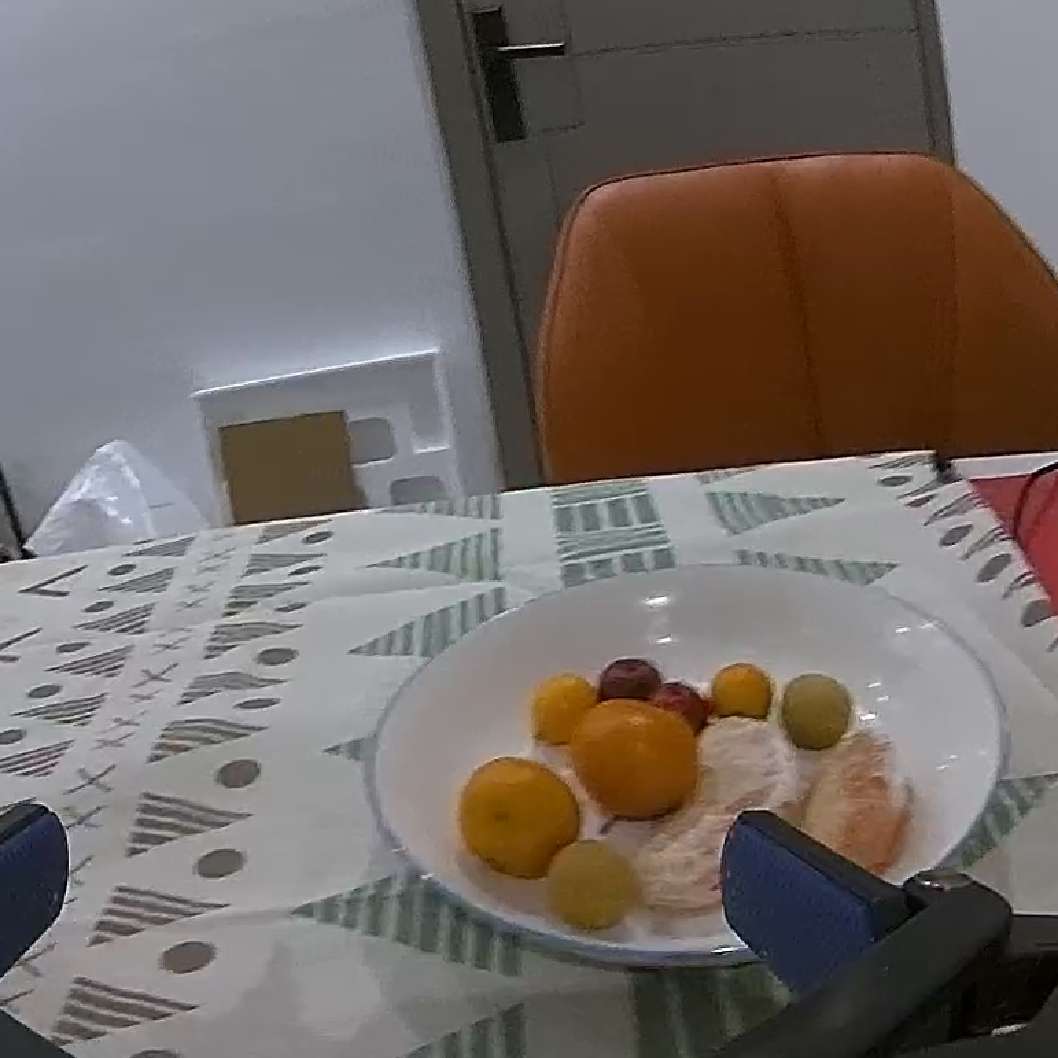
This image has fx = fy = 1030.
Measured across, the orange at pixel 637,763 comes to 1.6in.
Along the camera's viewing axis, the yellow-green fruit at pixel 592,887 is 11.0in out.
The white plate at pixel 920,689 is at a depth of 12.6in.
